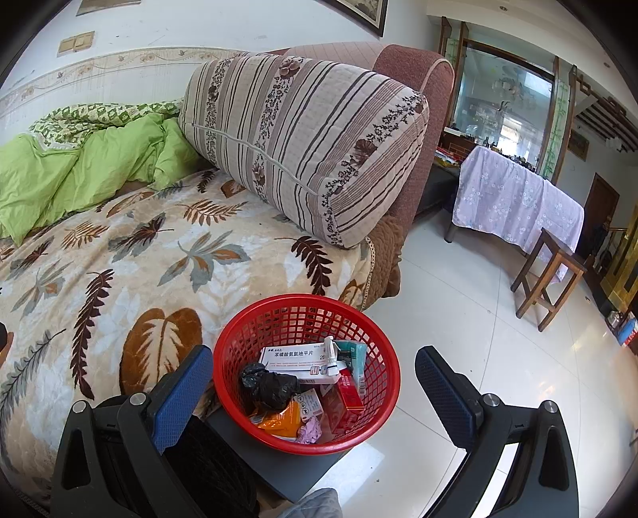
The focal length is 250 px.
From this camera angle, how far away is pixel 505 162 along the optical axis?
3.635 feet

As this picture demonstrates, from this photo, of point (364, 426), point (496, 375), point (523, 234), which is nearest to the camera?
point (364, 426)

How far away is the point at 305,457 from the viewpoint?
0.983ft

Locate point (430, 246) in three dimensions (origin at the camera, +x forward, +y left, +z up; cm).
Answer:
(152.3, -78.6, 19.6)

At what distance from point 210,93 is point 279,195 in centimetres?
41.3

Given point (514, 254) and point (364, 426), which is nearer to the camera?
point (364, 426)

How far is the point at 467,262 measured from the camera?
1439 millimetres

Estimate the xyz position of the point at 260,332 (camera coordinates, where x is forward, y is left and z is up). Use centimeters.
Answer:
(32.2, 7.4, -7.8)

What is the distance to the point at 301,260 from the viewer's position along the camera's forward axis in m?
0.41

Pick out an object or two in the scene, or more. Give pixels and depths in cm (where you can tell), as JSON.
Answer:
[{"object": "red basket", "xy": [383, 351], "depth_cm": 28.4}, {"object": "wooden stool", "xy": [546, 275]}, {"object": "soft black bag", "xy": [268, 385], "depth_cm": 25.7}]

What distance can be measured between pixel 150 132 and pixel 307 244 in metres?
0.70

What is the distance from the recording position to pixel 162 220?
46.2cm

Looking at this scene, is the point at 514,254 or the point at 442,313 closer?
the point at 442,313

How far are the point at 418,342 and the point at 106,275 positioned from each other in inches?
38.18

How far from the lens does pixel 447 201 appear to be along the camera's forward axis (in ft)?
6.39

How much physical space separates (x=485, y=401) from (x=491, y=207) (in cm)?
178.3

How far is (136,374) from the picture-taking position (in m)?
0.21

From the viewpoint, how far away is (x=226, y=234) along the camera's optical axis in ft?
1.45
